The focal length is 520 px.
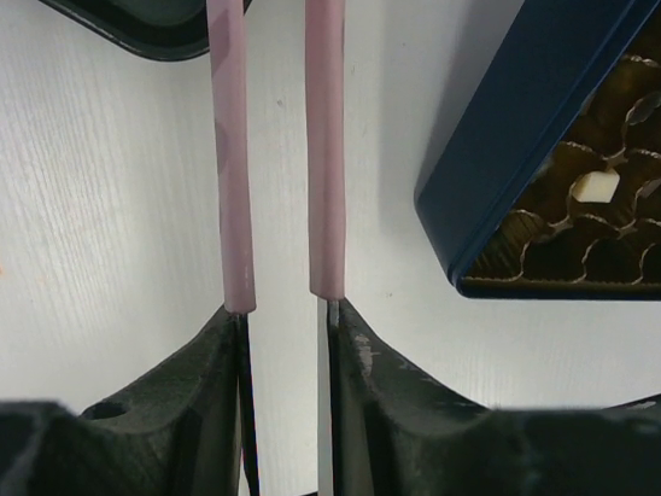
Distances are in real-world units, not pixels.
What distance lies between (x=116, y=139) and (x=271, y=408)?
0.190 meters

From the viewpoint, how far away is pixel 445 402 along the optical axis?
0.256ft

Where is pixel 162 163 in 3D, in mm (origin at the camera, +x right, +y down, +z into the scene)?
(-86, -43, 261)

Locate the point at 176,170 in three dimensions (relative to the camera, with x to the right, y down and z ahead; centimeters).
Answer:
(-8.0, -4.0, 26.4)

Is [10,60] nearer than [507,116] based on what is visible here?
Yes

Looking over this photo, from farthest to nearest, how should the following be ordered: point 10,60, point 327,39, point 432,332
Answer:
point 432,332
point 10,60
point 327,39

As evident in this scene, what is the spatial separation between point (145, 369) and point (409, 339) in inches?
6.64

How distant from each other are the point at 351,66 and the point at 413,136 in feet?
0.179

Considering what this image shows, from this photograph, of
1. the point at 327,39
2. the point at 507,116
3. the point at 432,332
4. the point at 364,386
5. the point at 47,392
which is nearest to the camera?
the point at 364,386

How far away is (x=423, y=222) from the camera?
1.017 feet

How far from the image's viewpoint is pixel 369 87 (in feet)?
0.931

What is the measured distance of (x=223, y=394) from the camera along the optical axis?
3.37 inches

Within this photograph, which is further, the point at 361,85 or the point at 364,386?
the point at 361,85

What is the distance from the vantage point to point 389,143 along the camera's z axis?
299 millimetres

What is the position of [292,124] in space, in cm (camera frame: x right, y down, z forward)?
(-2.1, -6.6, 27.7)

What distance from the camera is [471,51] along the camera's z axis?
296 millimetres

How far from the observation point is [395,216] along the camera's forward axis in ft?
1.037

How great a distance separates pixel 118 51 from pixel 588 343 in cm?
37.8

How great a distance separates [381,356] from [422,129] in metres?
0.225

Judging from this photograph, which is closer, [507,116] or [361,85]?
[507,116]

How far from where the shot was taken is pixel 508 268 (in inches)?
11.40

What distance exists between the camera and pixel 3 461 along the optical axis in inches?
1.20

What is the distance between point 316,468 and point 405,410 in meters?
0.320
